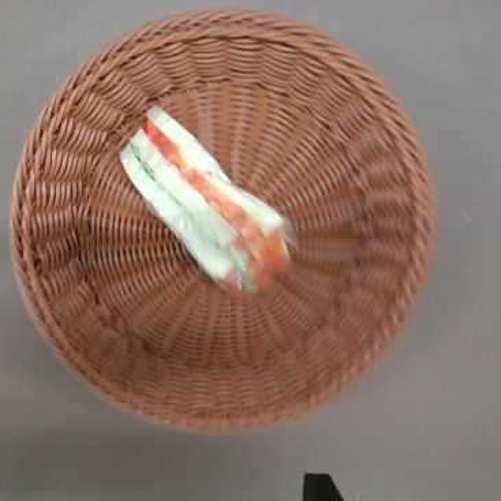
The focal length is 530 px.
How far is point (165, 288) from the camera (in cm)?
41.9
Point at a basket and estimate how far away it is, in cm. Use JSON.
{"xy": [93, 332], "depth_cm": 41.3}
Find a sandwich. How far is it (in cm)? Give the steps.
Position in the image: (206, 216)
Edges: (174, 235), (227, 177)
Apparent span = sqrt((227 - 174)^2 + (235 - 177)^2) = 79 px
True span ≈ 5.1 cm
Distance = focal length * true span / apparent span = 530 * 5.1 / 79 = 34.2 cm
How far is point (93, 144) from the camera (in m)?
0.377
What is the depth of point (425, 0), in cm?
36.6
